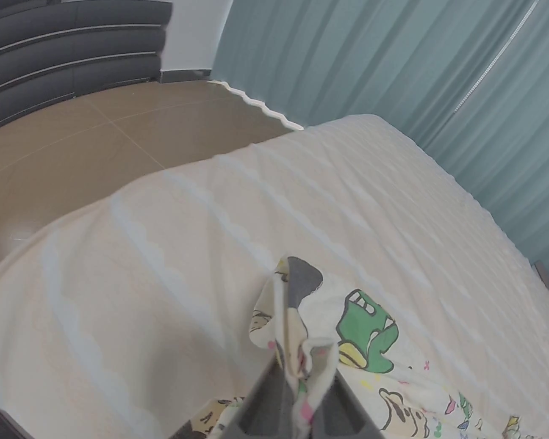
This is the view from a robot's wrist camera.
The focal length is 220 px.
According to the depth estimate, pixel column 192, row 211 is 206 mm from the camera.
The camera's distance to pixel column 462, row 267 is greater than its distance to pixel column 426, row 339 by 144 mm.
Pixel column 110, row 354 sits 105 mm from the camera.
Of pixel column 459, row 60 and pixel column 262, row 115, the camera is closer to pixel column 459, row 60.
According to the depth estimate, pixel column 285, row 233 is 232 mm from the camera.
